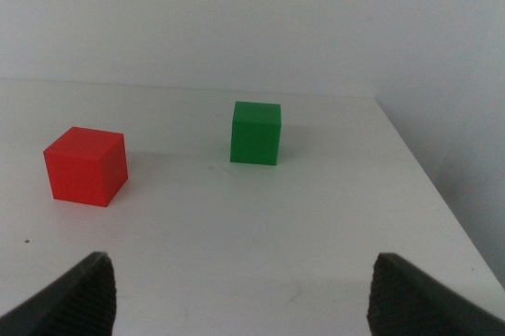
Aligning the TCP with the green cube at (255, 133) requires a shift to the right.
Looking down the gripper's axis, the fingertips are behind the red cube at (87, 165) by twenty-four centimetres.
Relative to the end effector, the red cube at (87, 165) falls on the left.
The forward offset of the green cube at (255, 133) from the gripper's fingertips along the gripper's pointing direction is thirty-two centimetres.
